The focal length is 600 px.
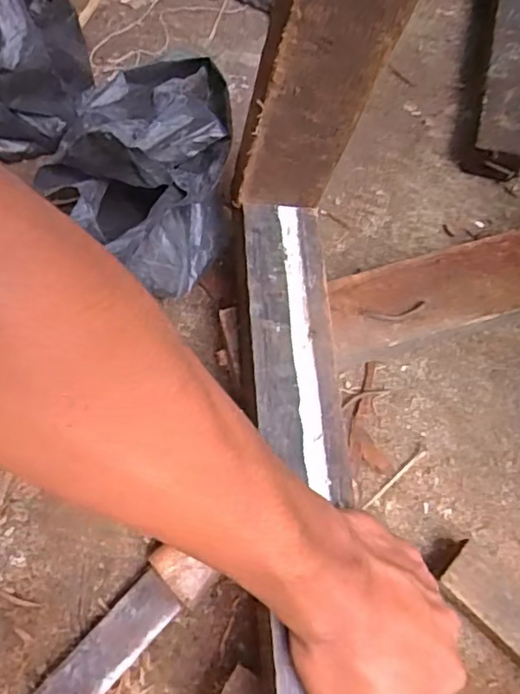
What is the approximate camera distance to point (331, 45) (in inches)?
11.63

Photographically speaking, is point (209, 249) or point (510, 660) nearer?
point (510, 660)

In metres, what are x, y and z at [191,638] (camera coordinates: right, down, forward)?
(-0.042, 0.179, 0.387)

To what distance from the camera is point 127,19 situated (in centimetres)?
60.3

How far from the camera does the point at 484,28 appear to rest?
570 mm

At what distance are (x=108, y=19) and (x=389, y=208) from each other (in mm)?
369

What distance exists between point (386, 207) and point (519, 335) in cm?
14.9

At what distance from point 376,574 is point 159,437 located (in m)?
0.159

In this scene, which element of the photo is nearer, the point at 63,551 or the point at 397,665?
the point at 397,665

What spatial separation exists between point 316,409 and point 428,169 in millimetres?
276

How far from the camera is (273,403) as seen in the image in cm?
36.1

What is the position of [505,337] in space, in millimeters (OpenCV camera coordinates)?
(188, -8, 465)

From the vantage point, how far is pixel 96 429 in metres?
0.177

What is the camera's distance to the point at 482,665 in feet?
1.257

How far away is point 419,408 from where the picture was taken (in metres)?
0.447

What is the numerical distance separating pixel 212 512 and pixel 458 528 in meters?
0.256

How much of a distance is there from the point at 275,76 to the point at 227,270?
8.12 inches

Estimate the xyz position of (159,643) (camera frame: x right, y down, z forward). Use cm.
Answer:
(-6.3, 18.1, 38.5)

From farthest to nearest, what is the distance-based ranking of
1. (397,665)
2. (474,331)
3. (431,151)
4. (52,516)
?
(431,151) > (474,331) > (52,516) > (397,665)

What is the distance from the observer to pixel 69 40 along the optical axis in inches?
19.86

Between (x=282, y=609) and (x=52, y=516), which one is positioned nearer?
(x=282, y=609)

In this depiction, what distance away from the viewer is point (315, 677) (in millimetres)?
296

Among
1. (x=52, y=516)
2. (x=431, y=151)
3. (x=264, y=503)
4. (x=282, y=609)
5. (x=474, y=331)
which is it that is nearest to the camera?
(x=264, y=503)
